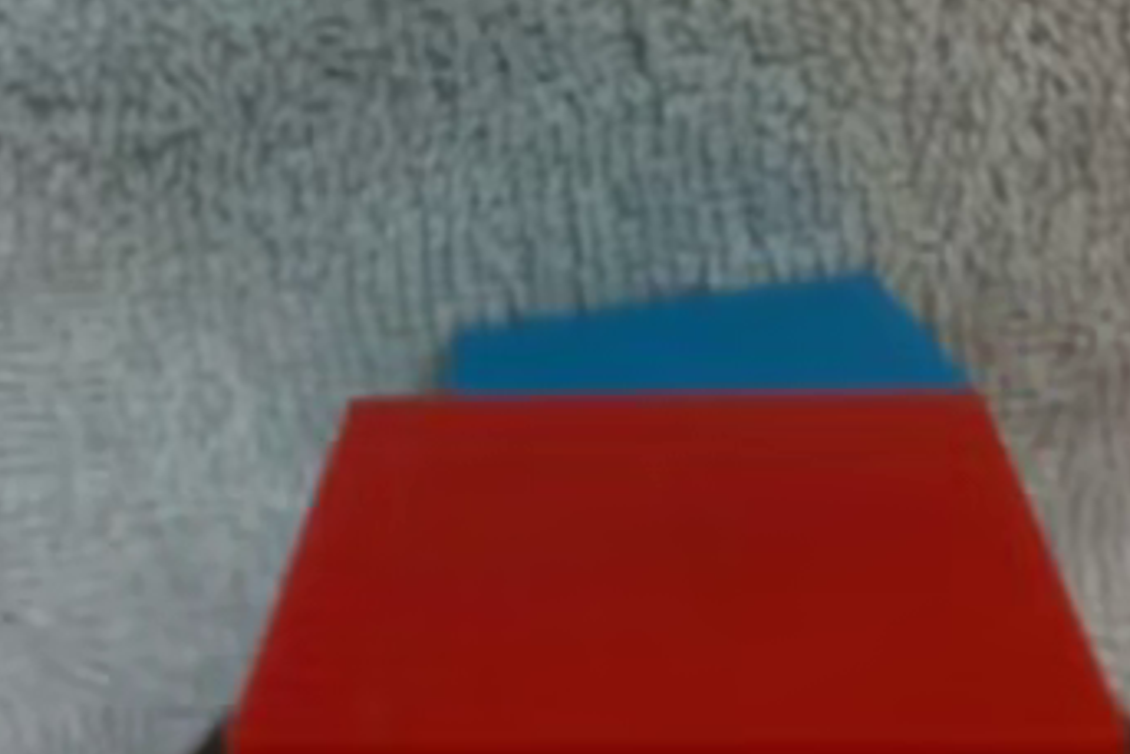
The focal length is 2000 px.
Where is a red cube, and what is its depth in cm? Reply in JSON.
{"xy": [680, 693], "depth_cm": 8.9}
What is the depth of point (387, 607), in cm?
9.7
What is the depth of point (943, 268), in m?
0.180
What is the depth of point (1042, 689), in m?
0.089
